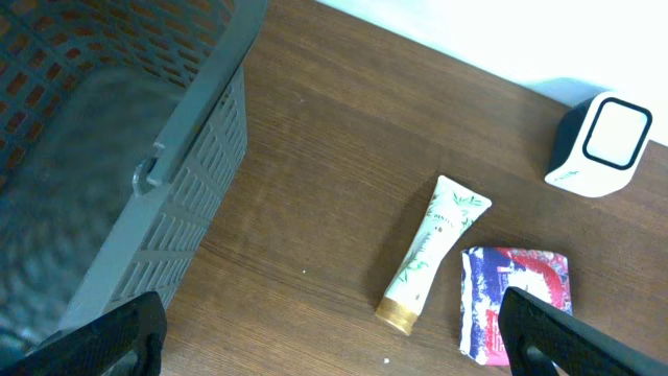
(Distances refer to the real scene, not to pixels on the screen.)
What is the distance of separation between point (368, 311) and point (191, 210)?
0.258 m

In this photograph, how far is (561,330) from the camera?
70mm

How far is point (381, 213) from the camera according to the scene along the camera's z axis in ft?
1.552

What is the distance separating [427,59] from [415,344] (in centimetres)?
42.1

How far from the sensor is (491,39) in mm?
489

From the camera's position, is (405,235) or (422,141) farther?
(422,141)

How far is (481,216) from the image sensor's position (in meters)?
0.485

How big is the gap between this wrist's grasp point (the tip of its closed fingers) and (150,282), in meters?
0.253

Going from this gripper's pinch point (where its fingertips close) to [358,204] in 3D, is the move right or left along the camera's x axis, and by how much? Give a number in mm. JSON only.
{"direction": "right", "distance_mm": 33}

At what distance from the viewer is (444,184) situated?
47.4 centimetres

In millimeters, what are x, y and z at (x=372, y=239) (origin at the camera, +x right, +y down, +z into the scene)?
(50, 69, 463)

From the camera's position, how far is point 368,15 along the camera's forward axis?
53.7 cm

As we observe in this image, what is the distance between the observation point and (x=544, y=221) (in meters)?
0.492

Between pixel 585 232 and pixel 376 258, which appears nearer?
pixel 376 258

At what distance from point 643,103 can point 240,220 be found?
0.561 metres

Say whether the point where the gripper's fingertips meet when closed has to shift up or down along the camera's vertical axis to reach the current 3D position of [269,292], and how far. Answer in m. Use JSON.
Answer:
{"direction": "down", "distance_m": 0.099}

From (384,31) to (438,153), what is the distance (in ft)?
0.705

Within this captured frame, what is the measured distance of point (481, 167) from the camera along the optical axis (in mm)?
503

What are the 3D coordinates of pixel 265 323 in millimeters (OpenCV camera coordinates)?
(-88, 169, 426)

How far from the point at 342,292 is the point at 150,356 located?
0.370 meters

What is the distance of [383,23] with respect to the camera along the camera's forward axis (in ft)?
1.772

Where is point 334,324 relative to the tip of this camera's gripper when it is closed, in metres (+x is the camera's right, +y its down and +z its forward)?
(0.000, 0.139, 0.338)

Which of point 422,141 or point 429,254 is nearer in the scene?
point 429,254

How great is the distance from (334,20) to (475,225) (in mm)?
381

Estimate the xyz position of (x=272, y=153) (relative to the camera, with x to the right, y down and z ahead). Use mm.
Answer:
(-88, -51, 478)
